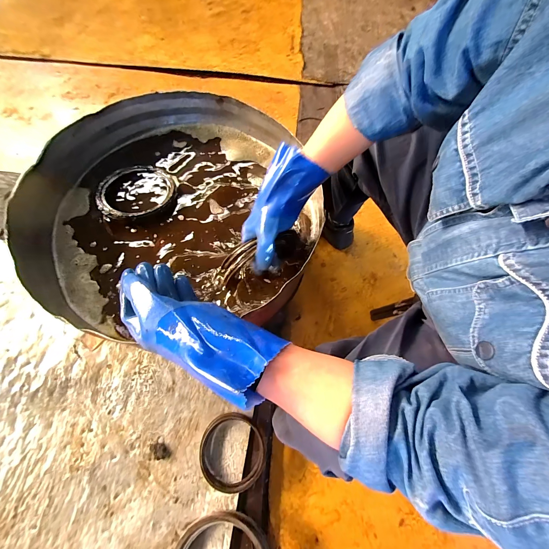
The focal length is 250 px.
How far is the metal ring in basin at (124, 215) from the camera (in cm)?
54.8
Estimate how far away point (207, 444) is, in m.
0.61
